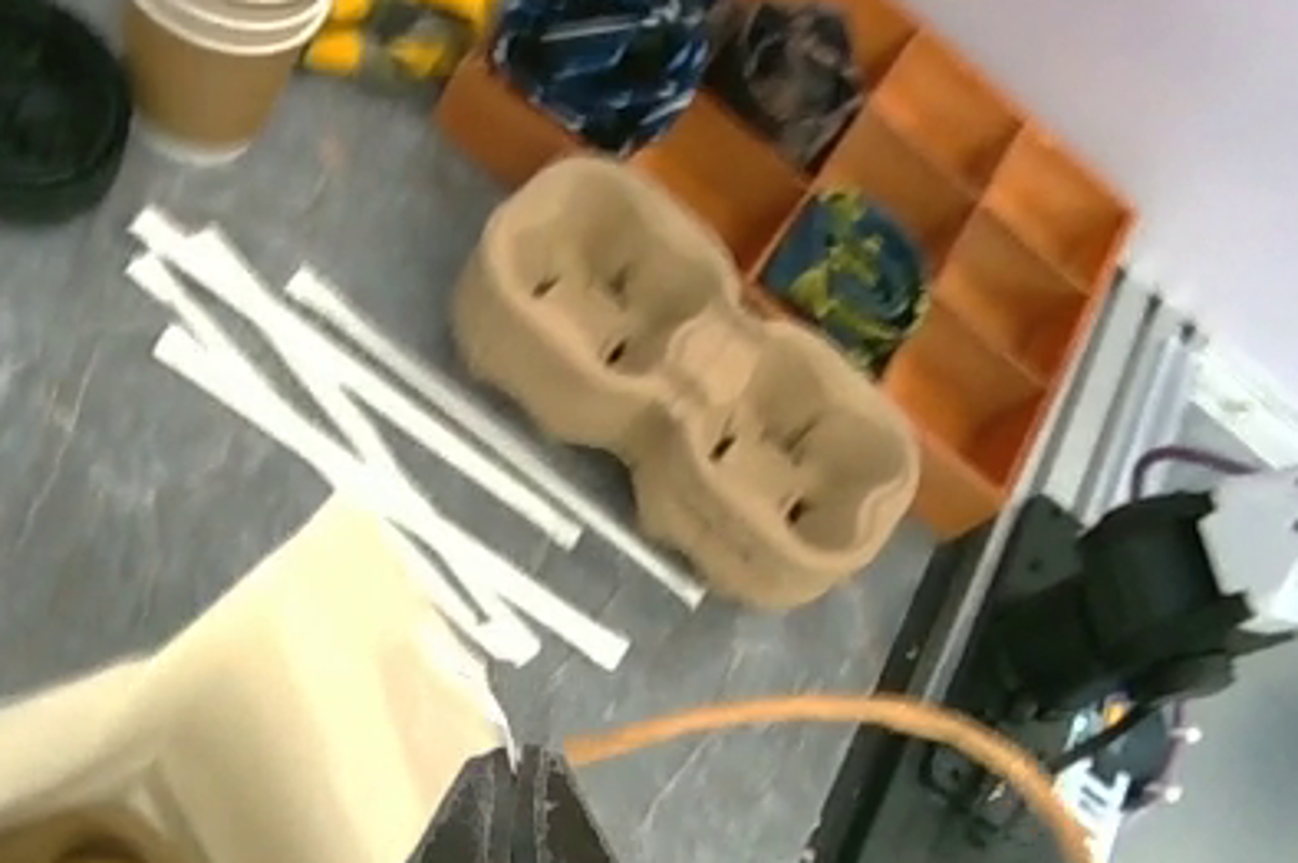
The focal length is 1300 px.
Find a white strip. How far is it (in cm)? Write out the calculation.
Location: (308, 288)
Edges: (295, 278), (702, 597)
Size in the image = √((702 − 295)² + (597 − 278)²) = 517 px
Actual size ≈ 24.0 cm
Distance = focal length × actual size ÷ size in the image = 1300 × 24.0 ÷ 517 = 60.3 cm
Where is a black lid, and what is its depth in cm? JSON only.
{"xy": [8, 90], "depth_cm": 52.9}
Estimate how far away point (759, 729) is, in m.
0.608
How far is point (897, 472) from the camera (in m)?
0.570
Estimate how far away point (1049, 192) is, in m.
0.780
